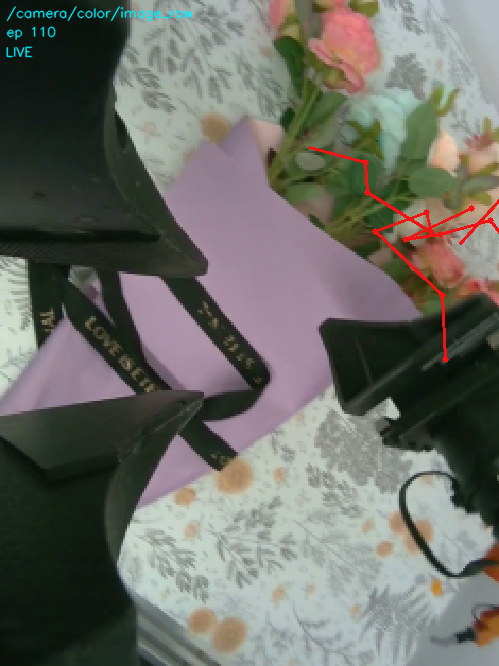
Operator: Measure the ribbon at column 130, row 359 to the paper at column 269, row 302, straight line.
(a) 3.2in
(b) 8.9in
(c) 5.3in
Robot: (c) 5.3in
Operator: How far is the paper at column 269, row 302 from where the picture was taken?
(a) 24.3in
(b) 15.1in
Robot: (b) 15.1in
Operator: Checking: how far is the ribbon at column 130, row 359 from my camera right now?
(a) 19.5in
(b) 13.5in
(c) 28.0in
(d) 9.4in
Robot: (b) 13.5in
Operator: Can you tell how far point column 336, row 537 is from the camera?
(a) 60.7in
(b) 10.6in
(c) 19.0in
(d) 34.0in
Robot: (c) 19.0in
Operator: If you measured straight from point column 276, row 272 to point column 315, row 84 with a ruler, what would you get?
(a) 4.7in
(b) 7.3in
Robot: (b) 7.3in
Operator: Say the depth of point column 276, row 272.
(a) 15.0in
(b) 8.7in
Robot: (a) 15.0in
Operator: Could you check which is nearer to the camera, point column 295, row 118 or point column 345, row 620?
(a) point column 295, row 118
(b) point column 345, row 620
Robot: (a) point column 295, row 118
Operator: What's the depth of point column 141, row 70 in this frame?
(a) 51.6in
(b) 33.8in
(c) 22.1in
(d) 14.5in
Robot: (d) 14.5in
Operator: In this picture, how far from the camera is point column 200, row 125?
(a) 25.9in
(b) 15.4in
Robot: (b) 15.4in
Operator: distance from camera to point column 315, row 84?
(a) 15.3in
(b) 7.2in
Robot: (a) 15.3in
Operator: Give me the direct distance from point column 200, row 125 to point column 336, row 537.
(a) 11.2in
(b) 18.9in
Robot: (b) 18.9in
